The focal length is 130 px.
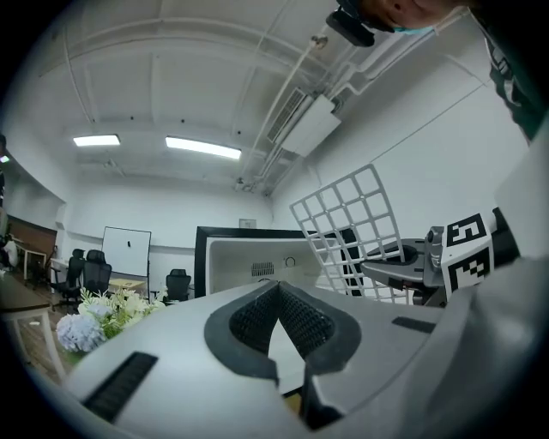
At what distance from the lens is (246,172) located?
118.43 inches

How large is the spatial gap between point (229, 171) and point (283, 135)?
5.467ft

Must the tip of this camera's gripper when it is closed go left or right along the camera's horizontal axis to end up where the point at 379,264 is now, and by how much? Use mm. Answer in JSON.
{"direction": "right", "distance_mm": 149}

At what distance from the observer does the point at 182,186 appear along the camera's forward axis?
2717 millimetres

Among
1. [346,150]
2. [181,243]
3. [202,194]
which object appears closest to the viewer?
[346,150]

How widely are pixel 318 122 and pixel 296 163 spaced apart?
121.5cm

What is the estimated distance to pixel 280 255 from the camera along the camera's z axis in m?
0.510

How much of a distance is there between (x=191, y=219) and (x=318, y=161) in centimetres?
293.4

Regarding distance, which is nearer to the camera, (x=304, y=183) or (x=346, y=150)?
(x=346, y=150)

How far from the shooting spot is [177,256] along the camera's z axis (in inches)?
92.01

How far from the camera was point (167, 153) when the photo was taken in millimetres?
2101

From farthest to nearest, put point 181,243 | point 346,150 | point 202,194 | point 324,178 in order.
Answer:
1. point 202,194
2. point 181,243
3. point 324,178
4. point 346,150

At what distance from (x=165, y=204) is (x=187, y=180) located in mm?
791

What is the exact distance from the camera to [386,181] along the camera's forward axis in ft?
3.983

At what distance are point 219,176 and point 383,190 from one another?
319.0cm

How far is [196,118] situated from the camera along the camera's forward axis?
1728 mm

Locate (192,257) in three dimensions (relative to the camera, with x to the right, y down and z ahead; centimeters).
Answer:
(-182.8, 88.3, 248.8)

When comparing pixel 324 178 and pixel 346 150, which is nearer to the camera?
pixel 346 150

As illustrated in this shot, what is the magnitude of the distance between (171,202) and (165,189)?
1.252 feet

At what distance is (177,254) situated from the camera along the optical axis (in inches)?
92.61

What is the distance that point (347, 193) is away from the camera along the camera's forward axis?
5.505 feet

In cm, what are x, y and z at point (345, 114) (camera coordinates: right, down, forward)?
(114.1, -170.6, 165.8)

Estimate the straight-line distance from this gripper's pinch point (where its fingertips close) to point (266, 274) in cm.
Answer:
39.5

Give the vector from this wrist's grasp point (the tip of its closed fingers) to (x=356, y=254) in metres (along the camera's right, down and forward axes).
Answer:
(0.244, 0.062, 0.252)

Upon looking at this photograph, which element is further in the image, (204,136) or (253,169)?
(253,169)

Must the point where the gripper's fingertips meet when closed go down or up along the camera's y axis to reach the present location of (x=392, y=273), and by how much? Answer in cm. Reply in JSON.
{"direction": "down", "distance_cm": 2.3}

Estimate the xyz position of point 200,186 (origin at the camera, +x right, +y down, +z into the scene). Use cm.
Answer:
(-189.7, -77.6, 293.4)
